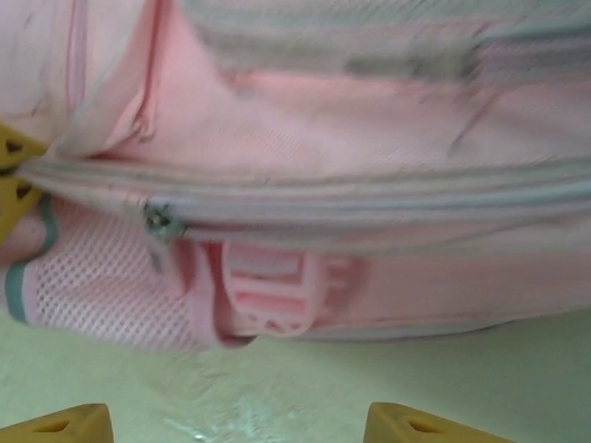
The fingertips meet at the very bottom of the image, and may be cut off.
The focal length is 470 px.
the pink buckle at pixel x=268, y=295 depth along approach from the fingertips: 59 mm
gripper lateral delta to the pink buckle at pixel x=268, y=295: 9 mm right
